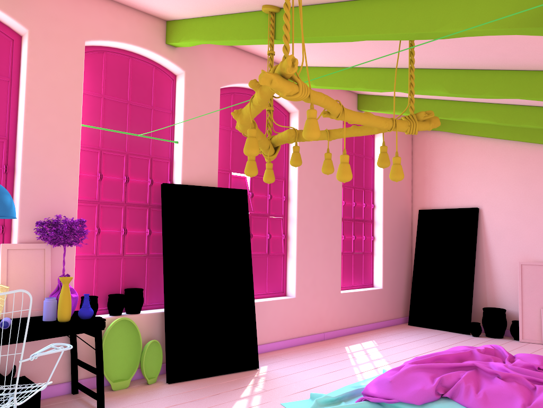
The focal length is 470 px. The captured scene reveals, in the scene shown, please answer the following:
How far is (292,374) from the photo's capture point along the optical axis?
18.0 ft

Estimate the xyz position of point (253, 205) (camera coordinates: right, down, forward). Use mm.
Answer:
(-255, -59, 6761)

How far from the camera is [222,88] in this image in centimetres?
641

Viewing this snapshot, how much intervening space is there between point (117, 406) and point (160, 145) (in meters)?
2.95

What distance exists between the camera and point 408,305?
9.21 metres

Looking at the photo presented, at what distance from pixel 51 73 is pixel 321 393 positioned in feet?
13.8

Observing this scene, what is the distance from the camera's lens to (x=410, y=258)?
932cm

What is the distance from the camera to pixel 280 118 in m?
7.20

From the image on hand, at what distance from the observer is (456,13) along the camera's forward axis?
2.98 meters

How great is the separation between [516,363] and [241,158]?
4127mm

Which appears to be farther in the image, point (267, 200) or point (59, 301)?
point (267, 200)

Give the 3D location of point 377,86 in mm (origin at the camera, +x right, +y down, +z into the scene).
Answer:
(1304, -1501, 5769)

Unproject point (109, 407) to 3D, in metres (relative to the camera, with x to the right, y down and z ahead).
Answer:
(-1.48, 1.81, 4.31)

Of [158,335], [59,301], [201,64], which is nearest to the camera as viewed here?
[59,301]

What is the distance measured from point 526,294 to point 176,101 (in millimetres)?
6233

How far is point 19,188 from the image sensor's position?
4.44 m

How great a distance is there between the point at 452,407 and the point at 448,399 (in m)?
0.10

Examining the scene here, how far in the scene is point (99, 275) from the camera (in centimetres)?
516

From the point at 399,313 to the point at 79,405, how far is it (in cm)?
623

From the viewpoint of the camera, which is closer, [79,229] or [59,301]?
[59,301]

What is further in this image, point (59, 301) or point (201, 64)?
point (201, 64)

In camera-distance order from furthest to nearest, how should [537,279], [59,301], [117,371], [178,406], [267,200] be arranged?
[537,279] > [267,200] > [117,371] > [178,406] > [59,301]

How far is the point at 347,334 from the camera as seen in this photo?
25.5ft
